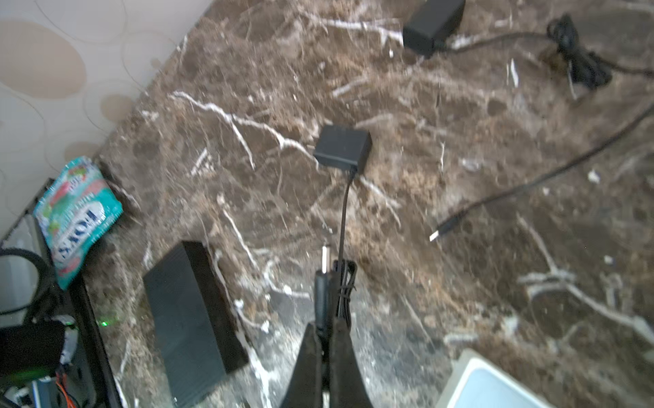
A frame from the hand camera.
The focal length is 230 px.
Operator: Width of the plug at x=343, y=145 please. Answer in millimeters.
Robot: About 52 mm across.
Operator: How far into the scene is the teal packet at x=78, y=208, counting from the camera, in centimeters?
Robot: It's roughly 33.7 cm from the lens.
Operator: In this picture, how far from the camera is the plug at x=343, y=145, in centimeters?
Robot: Roughly 22.2 cm from the viewpoint.
